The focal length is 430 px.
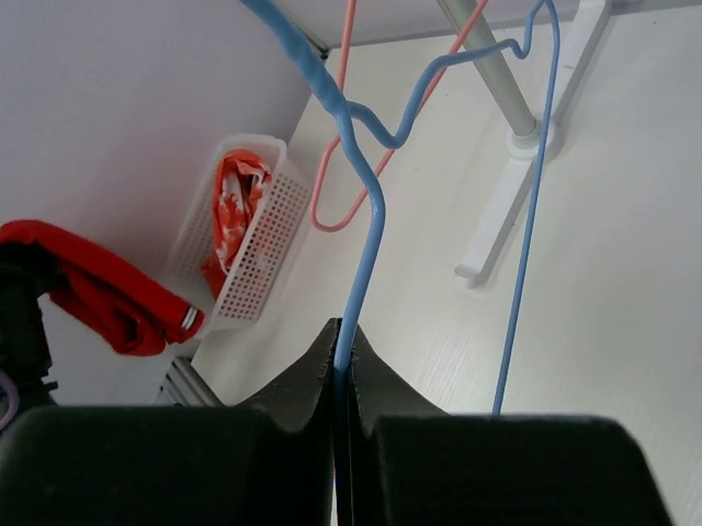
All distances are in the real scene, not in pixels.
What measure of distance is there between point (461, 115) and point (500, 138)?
79mm

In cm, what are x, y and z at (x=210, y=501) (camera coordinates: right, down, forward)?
(-1.0, 1.6, 3.0)

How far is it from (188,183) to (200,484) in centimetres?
88.6

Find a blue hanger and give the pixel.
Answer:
[362, 274]

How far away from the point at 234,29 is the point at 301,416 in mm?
901

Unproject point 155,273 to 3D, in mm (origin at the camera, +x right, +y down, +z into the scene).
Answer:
(-389, 13, 851)

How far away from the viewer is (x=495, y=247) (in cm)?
48.0

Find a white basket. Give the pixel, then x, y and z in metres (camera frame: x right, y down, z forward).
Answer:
(275, 208), at (-0.120, -0.093, 0.690)

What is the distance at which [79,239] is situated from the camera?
0.516m

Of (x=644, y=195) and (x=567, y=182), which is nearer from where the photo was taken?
(x=644, y=195)

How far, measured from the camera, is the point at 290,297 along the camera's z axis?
2.340 feet

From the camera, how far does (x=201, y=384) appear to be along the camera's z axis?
0.815 m

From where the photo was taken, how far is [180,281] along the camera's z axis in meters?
0.861

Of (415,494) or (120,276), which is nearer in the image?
(415,494)

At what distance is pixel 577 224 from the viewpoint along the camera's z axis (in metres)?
0.438

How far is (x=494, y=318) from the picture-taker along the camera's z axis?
0.468m

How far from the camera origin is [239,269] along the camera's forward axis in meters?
0.673

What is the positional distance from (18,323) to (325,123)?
0.564 meters

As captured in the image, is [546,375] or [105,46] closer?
[546,375]
